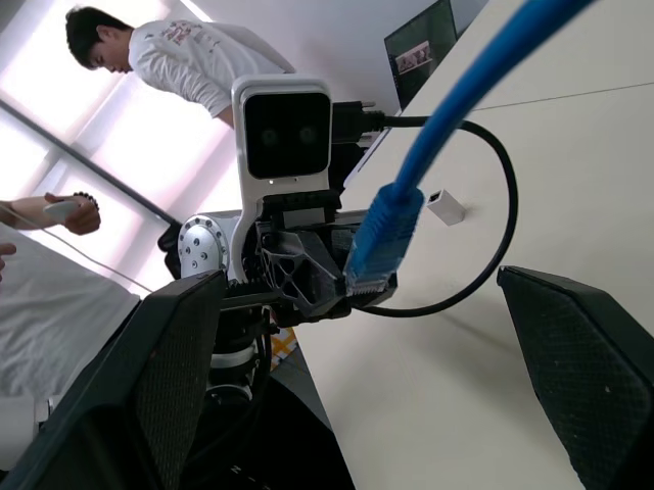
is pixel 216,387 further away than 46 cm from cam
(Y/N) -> N
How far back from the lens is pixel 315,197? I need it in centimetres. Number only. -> 19
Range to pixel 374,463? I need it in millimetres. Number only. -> 293
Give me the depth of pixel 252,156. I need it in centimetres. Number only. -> 19
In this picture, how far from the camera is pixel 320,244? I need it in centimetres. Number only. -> 16
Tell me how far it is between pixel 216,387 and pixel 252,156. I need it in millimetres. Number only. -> 213
